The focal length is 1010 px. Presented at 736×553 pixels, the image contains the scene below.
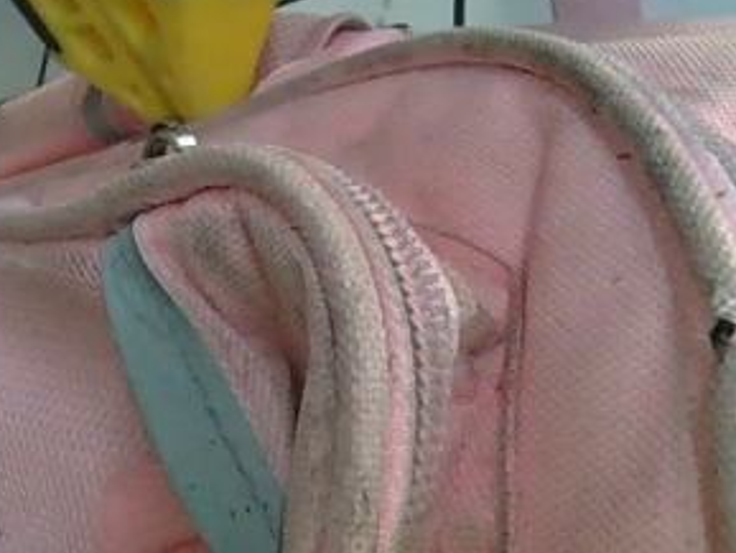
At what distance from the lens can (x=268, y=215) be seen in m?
0.102

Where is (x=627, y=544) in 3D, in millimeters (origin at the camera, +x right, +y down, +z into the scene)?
(23, 24, 91)

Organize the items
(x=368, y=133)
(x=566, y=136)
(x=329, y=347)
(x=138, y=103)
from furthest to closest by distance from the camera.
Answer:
(x=138, y=103) > (x=368, y=133) > (x=566, y=136) > (x=329, y=347)

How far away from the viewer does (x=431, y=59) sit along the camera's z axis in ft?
0.446

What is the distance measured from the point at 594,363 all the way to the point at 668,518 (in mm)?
17

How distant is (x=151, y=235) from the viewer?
0.113 m

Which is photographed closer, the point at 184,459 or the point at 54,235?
the point at 184,459

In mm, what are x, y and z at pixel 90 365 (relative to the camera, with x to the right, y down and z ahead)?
(-36, 11, 127)

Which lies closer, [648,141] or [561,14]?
[648,141]

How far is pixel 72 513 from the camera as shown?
0.414ft

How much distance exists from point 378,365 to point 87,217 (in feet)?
0.183

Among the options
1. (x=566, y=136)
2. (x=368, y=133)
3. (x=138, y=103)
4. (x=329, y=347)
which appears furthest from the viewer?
(x=138, y=103)

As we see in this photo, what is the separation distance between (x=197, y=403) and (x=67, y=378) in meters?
0.034

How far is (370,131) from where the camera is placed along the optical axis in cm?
13.6

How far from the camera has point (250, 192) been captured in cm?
10.4

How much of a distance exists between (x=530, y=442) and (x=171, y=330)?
1.55 inches

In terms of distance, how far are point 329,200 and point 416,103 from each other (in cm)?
4.1

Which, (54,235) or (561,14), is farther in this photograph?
(561,14)

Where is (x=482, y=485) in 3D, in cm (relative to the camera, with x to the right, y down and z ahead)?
(1.1, 2.1, 10.1)

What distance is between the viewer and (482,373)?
0.346ft

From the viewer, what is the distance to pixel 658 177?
10.3 centimetres

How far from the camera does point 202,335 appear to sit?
4.13 inches
